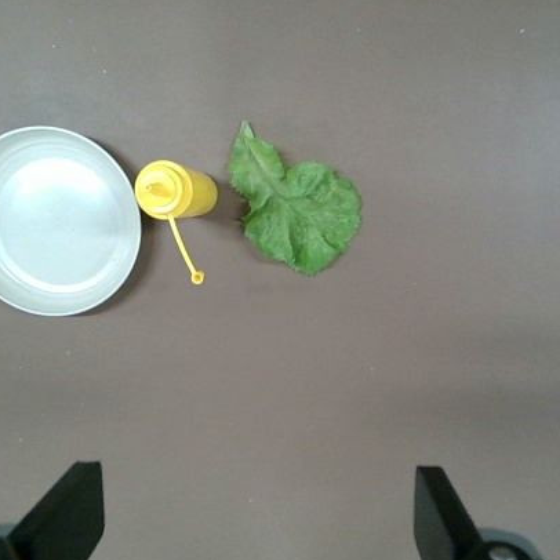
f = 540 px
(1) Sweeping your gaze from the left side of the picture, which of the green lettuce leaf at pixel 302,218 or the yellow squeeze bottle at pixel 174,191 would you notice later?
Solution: the green lettuce leaf
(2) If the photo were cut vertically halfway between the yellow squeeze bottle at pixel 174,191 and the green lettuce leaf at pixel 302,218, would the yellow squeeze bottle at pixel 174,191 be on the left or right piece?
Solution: left
